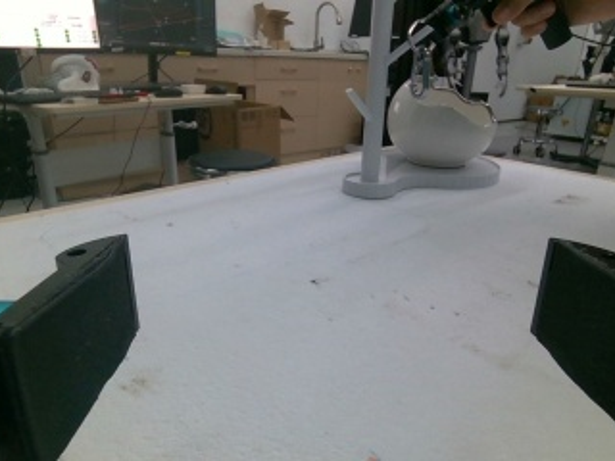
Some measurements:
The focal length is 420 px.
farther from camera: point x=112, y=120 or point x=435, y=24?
Farther: point x=112, y=120
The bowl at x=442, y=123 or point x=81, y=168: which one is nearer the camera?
The bowl at x=442, y=123 is closer.
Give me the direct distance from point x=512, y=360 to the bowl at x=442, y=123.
Approximately 345 mm.
